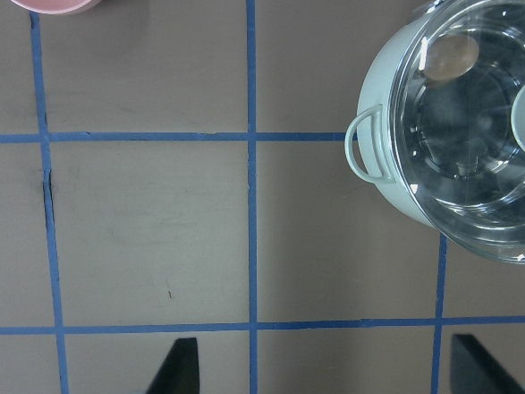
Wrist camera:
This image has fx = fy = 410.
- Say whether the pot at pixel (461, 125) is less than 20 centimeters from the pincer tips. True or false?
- False
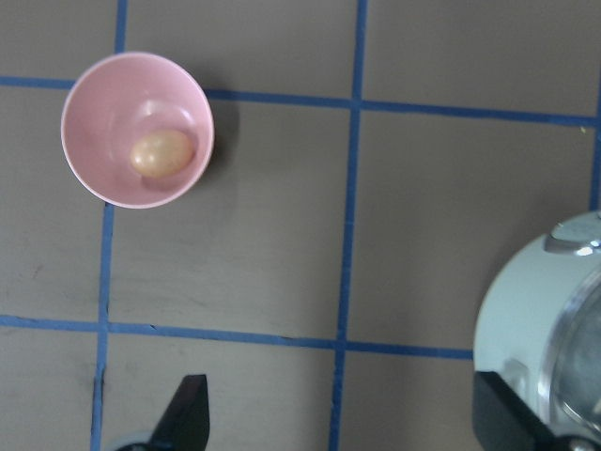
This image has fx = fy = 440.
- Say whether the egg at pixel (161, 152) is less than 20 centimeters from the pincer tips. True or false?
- False
